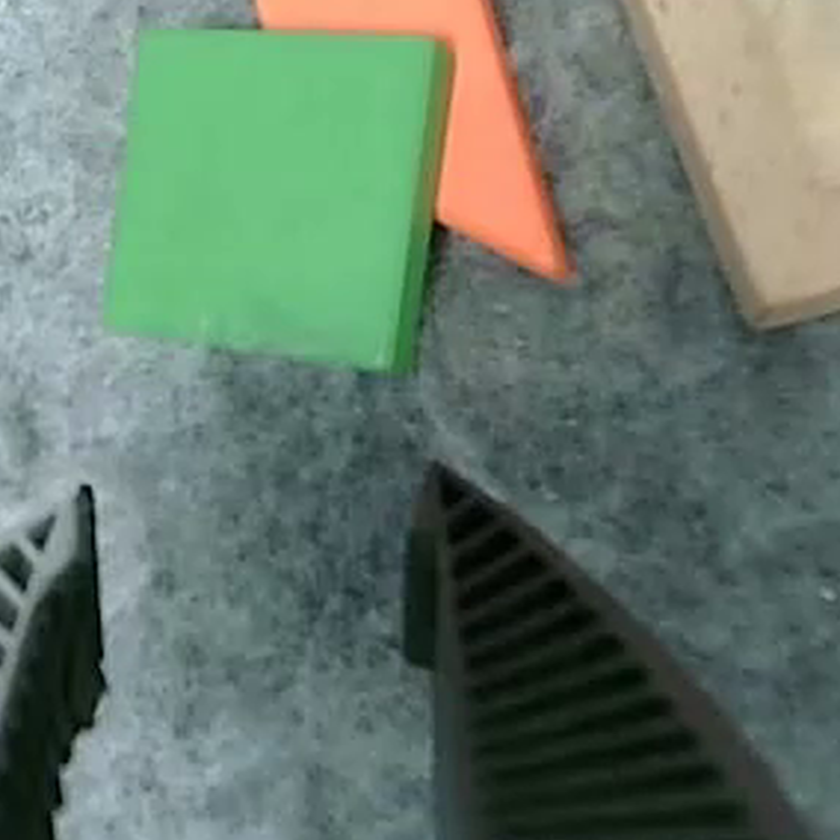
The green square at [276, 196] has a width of 3.4 cm.
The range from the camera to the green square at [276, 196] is 14.3 cm.
